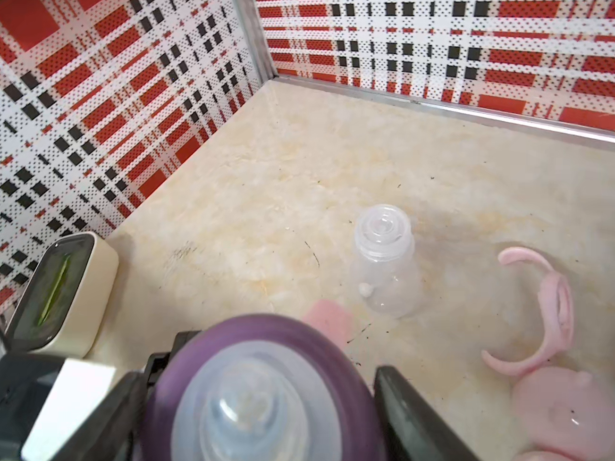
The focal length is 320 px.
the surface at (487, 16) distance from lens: 51.7 centimetres.
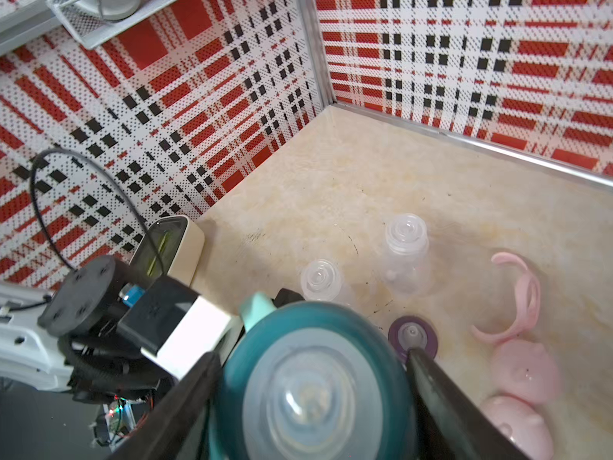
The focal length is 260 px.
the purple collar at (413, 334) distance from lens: 37.6 centimetres.
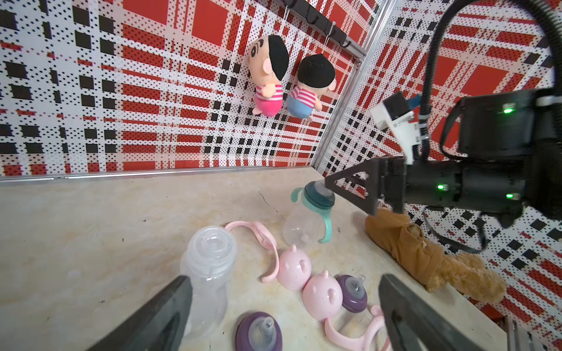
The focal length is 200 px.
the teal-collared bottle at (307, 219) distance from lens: 41.8 centimetres.
